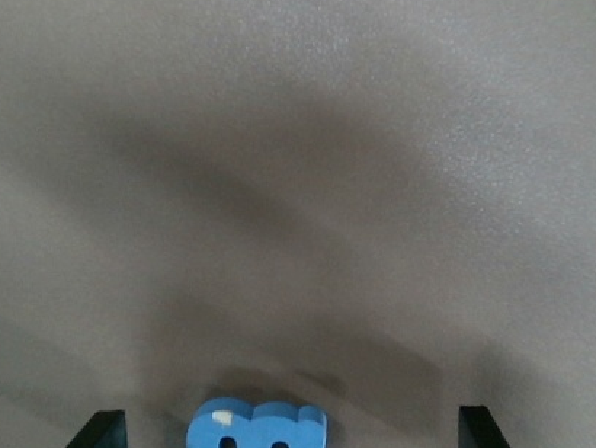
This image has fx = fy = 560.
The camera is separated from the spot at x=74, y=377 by 0.155m.
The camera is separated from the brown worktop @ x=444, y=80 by 0.133m.
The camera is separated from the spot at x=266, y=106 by 0.137m.
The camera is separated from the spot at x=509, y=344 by 0.144m.
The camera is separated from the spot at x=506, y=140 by 0.134m.
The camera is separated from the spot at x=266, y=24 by 0.134m.
